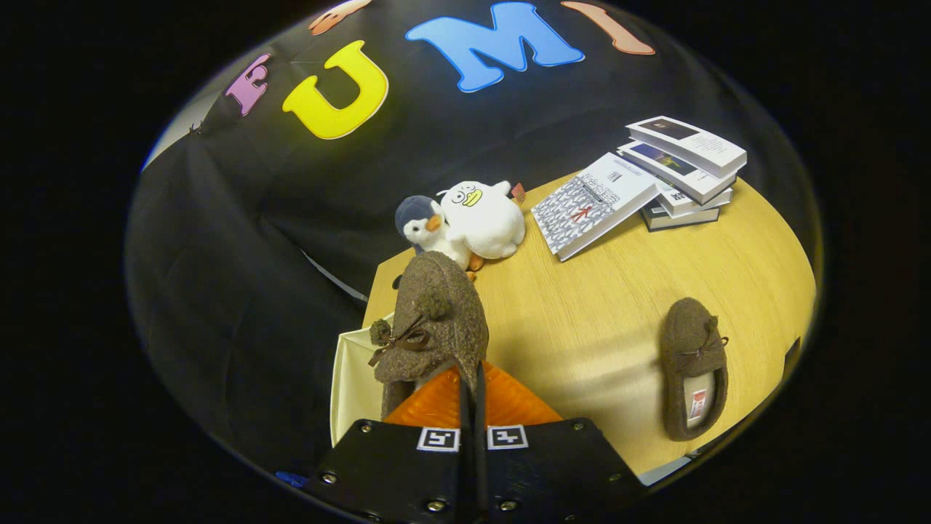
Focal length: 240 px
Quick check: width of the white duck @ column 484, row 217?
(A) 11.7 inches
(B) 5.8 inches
B
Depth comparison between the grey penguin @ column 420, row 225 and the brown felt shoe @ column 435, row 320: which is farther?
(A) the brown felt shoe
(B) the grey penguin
B
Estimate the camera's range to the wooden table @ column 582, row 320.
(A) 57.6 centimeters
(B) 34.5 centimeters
B
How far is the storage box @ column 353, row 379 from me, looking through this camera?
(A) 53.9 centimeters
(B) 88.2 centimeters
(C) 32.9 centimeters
C
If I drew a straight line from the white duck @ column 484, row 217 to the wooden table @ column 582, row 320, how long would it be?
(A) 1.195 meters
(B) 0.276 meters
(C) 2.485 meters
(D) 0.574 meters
B
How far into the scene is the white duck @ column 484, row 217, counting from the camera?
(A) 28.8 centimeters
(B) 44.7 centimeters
B
